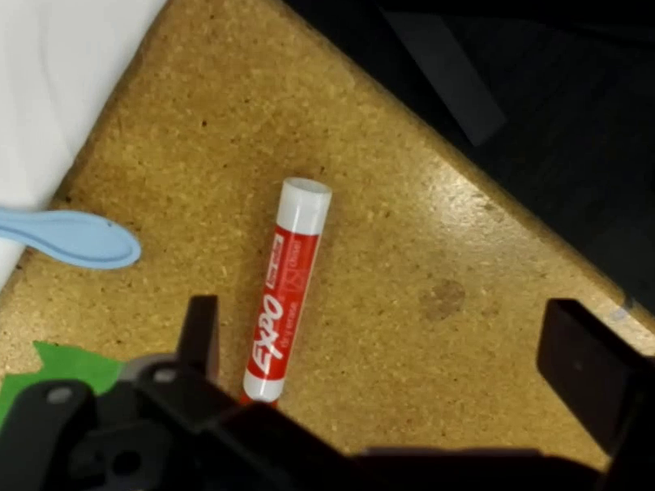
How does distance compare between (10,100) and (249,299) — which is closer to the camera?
(10,100)

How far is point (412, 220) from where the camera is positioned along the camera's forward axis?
9.25 inches

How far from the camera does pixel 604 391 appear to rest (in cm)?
13.8

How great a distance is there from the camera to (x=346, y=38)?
2.900ft

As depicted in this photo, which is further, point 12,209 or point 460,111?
point 460,111

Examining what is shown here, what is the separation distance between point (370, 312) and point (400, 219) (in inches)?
1.61

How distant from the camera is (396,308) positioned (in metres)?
0.248

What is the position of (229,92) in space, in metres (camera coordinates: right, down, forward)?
(-0.033, -0.051, 0.198)

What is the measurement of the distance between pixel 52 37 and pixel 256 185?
0.268 feet

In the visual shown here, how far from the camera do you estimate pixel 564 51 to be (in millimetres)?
991

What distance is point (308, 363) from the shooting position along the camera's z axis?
248 mm

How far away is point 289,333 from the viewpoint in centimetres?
21.9

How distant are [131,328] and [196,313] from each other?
0.094 m

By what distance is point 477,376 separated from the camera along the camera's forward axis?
27.3 cm

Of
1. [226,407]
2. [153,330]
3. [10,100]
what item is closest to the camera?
[226,407]

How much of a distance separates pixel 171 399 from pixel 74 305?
0.418 ft

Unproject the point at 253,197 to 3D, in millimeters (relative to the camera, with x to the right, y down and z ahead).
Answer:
(-27, -18, 214)

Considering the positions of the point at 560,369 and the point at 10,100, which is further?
the point at 10,100

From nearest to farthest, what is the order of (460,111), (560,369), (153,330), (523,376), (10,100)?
(560,369)
(10,100)
(153,330)
(523,376)
(460,111)

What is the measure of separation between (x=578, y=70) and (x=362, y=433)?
0.916 metres

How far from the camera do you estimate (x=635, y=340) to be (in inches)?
11.34

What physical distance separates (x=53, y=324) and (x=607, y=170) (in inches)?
42.29

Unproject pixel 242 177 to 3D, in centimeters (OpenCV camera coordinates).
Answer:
(-3.0, -2.4, 21.1)
